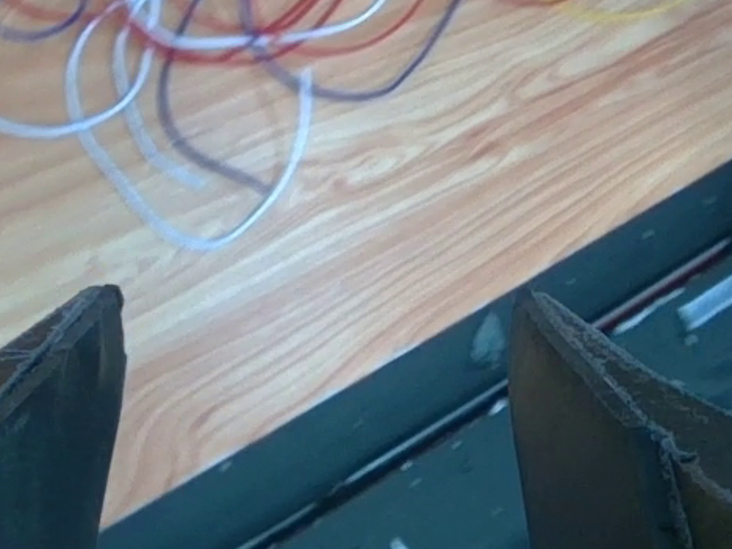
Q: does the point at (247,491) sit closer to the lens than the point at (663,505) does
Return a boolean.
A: False
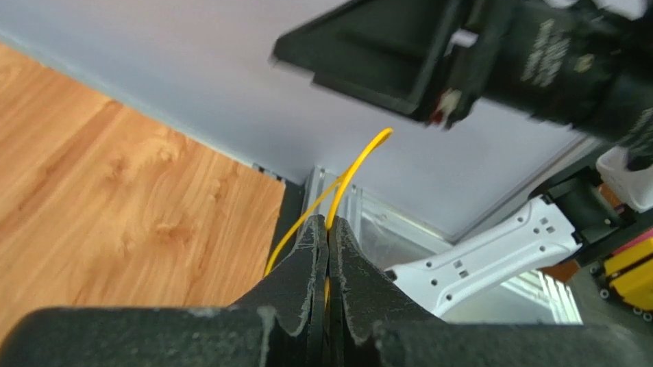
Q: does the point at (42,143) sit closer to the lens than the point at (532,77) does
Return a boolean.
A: False
